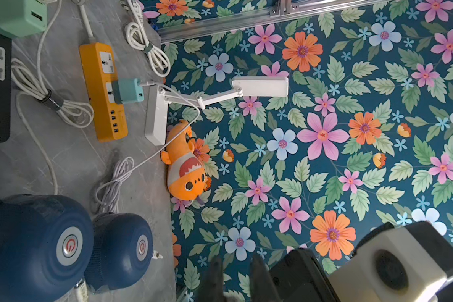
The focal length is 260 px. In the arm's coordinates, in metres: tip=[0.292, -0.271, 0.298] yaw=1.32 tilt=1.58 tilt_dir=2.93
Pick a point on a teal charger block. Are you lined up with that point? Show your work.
Teal charger block: pixel (18, 15)
Where the gripper would land if lowered vertically: left of the image
Error right in the image ≈ -0.113 m, after correcting for the viewing angle (in raw pixels, the point is right of the landing spot)
Error up in the image ≈ 0.207 m
Image right, in the arm's axes = (cos(yaw), sin(yaw)) = (cos(1.32), sin(1.32)) = (0.248, 0.969)
Image up, in the arm's axes = (-sin(yaw), cos(yaw)) = (-0.969, 0.248)
Move = error right × image right + error up × image up = -0.113 × (0.248, 0.969) + 0.207 × (-0.969, 0.248) = (-0.229, -0.058) m
Goal = tip + move = (0.292, -0.271) + (-0.229, -0.058) = (0.063, -0.329) m
Distance to move = √((-0.229)² + (-0.058)²) = 0.236 m
Lined up (within 0.02 m)? 0.236 ≥ 0.02, so no
